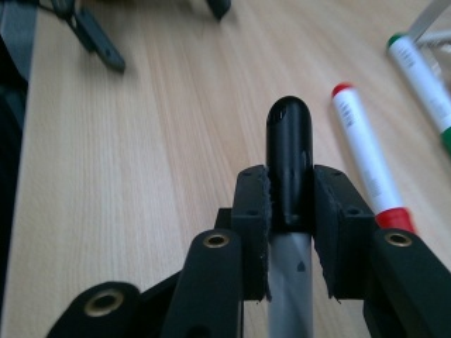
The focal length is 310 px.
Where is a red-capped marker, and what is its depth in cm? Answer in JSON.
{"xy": [392, 216], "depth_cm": 14.5}
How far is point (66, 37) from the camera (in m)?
0.242
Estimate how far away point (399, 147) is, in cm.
18.2
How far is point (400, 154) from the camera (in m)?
0.180
